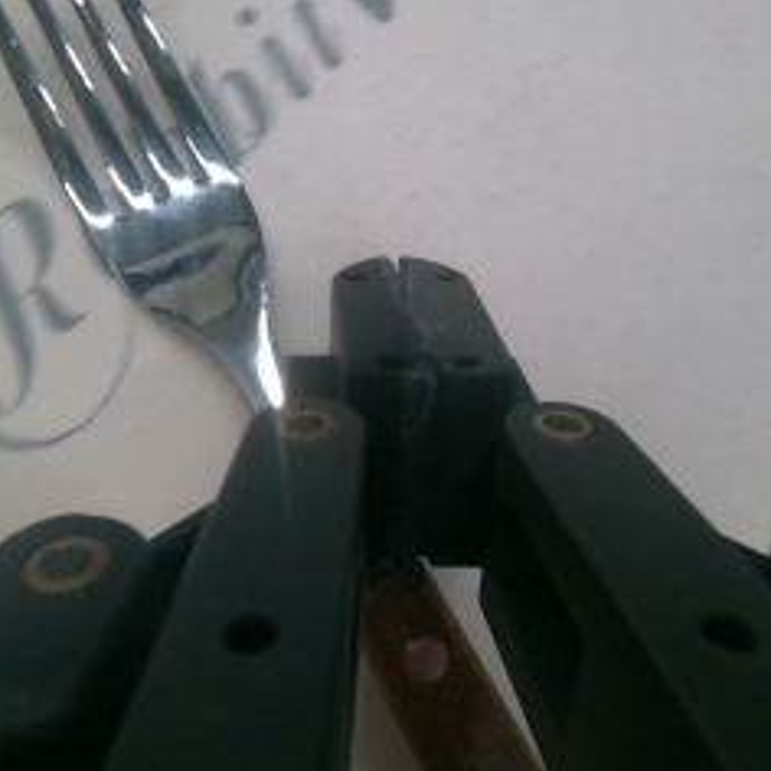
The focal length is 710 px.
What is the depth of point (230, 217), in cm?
11.1
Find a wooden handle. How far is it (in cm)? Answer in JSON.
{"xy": [459, 726], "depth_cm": 9.2}
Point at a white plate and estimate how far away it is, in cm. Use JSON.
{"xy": [720, 181], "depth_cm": 12.1}
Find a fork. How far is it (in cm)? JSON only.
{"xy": [171, 223], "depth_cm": 10.9}
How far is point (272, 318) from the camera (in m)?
0.109
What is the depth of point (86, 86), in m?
0.111
